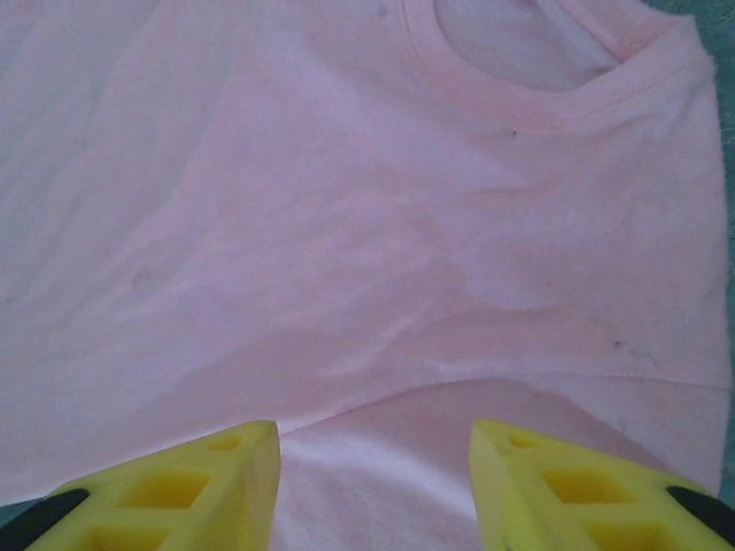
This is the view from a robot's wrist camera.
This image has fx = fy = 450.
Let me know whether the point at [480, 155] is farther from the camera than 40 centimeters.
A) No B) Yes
A
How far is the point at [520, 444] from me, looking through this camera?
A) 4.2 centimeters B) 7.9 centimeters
B
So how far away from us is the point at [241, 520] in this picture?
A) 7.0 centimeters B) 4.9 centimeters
A
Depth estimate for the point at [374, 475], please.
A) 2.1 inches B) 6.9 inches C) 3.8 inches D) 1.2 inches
B
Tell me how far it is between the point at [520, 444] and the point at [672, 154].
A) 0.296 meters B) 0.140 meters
B
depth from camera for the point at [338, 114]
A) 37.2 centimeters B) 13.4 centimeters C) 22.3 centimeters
C
